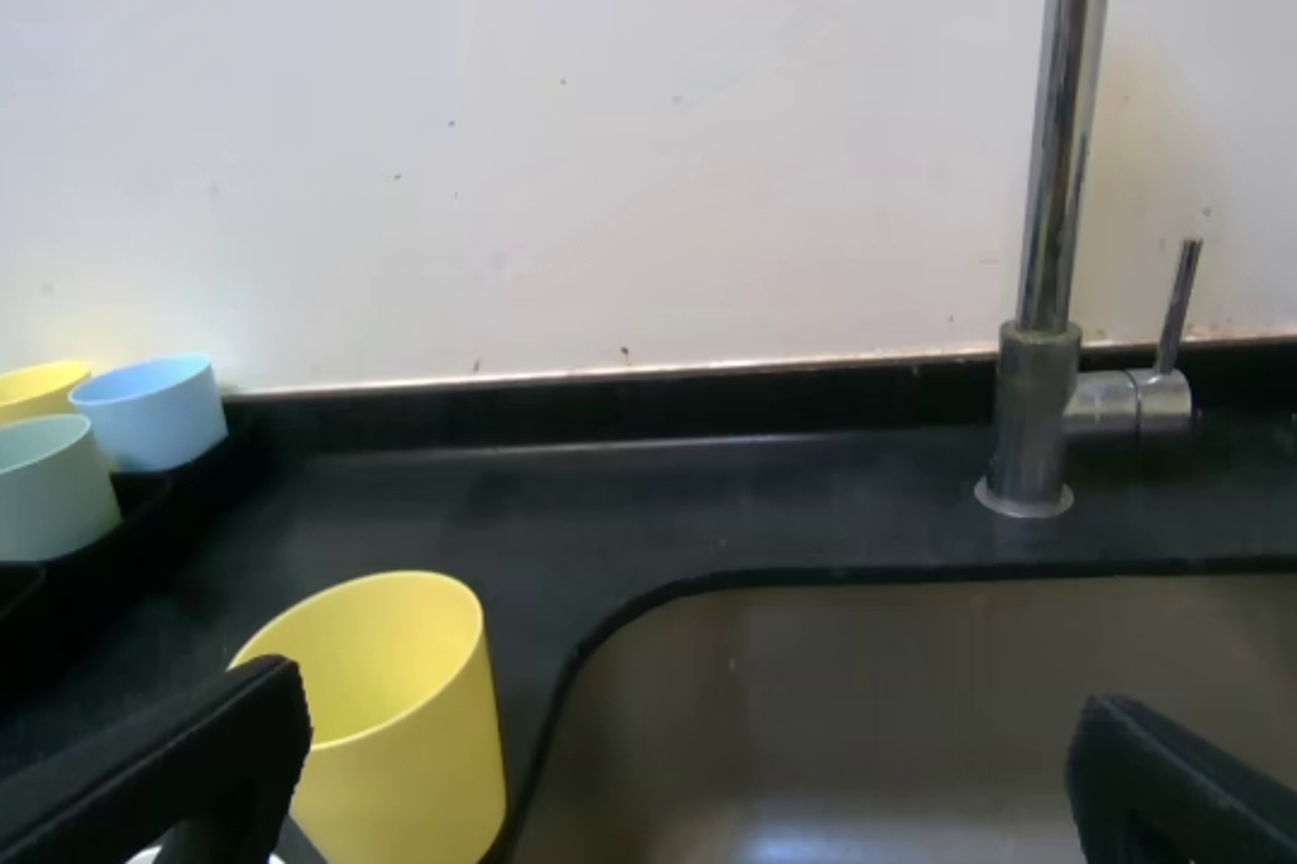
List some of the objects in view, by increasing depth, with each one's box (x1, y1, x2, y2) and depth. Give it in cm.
- metal faucet: [975, 0, 1201, 517], 37.1 cm
- light blue cup: [70, 354, 226, 472], 46.0 cm

